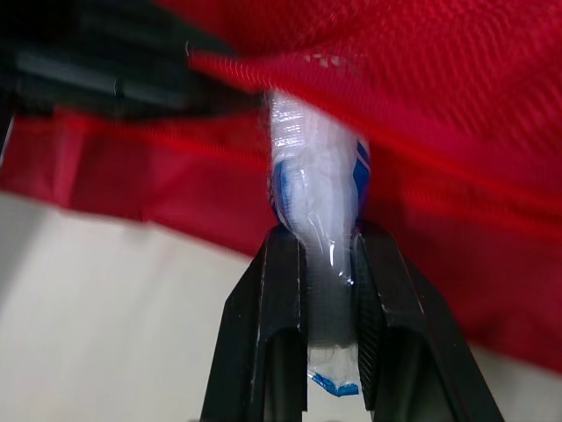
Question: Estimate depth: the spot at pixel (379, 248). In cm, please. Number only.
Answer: 7.1

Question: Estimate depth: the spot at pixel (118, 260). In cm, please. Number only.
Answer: 15.5

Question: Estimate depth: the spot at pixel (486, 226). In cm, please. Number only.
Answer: 9.3

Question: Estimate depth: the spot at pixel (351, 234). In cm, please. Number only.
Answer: 7.7

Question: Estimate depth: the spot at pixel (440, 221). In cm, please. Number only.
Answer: 9.7

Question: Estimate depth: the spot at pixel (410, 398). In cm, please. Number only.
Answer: 6.0

